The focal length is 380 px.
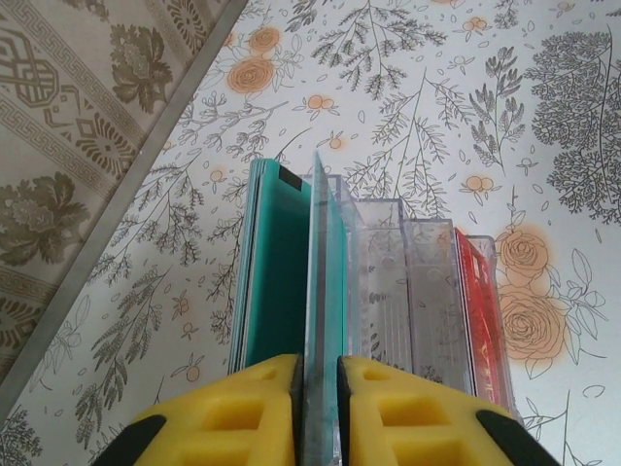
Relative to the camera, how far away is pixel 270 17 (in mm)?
336

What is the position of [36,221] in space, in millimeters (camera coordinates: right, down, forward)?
(-184, -8, 254)

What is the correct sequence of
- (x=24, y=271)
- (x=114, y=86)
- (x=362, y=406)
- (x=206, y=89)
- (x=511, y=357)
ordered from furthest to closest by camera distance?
(x=206, y=89) → (x=114, y=86) → (x=24, y=271) → (x=511, y=357) → (x=362, y=406)

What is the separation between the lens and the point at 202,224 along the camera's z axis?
0.262m

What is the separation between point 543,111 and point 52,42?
1.056ft

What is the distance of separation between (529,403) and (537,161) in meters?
0.146

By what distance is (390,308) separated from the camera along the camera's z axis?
0.717 ft

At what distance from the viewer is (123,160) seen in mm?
309

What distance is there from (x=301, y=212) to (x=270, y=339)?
45 millimetres

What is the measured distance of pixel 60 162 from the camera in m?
0.259

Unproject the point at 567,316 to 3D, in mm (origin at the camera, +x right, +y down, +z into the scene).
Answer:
(139, 45, 202)

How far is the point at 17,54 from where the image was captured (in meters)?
0.219

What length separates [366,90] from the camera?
0.938ft

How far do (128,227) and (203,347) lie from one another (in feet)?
0.354

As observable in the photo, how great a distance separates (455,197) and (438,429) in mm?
202

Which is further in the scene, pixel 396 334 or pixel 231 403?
pixel 396 334

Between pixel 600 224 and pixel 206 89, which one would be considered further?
pixel 206 89

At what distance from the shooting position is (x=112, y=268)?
0.260 meters

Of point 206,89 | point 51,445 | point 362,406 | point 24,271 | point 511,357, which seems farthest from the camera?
point 206,89

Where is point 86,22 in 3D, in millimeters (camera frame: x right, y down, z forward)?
(-150, -140, 251)

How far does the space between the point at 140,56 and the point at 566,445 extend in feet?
1.223

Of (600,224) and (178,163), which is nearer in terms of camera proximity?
(600,224)

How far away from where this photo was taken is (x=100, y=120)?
0.280 m
